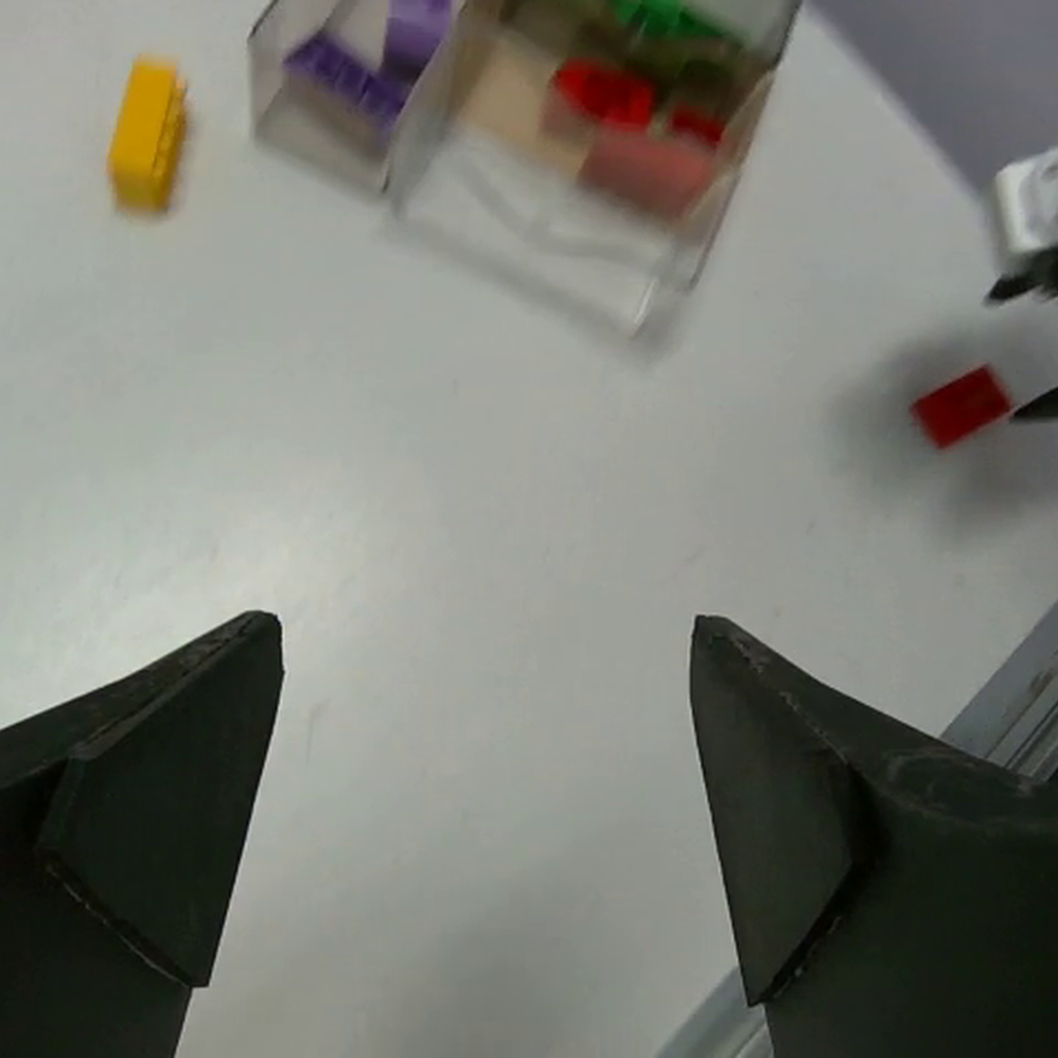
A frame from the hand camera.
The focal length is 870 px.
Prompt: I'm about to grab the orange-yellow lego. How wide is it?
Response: approximately 3 cm

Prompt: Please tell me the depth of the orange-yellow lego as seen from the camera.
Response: approximately 39 cm

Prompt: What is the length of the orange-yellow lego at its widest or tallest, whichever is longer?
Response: approximately 7 cm

